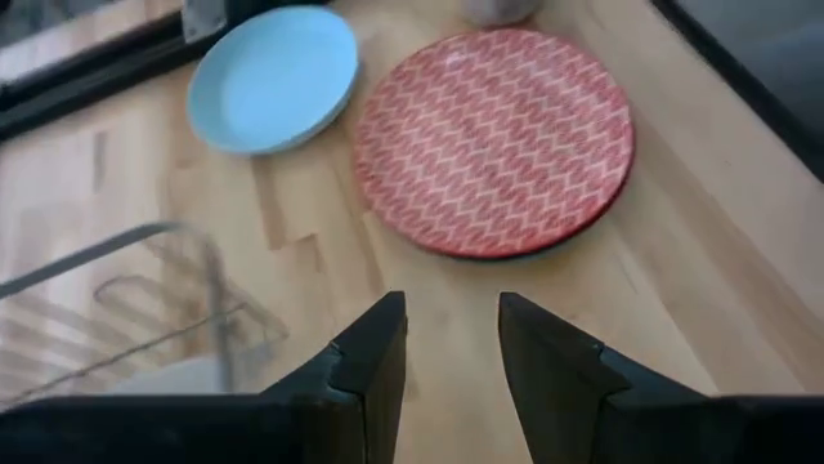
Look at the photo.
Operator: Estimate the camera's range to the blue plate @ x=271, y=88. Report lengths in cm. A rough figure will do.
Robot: Around 43cm.
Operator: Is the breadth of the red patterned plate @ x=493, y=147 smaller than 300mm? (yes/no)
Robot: Yes.
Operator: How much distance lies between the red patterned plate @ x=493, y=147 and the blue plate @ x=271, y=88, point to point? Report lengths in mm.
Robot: Around 246mm.
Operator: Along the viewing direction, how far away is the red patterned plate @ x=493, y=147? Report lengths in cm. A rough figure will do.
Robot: Around 33cm.
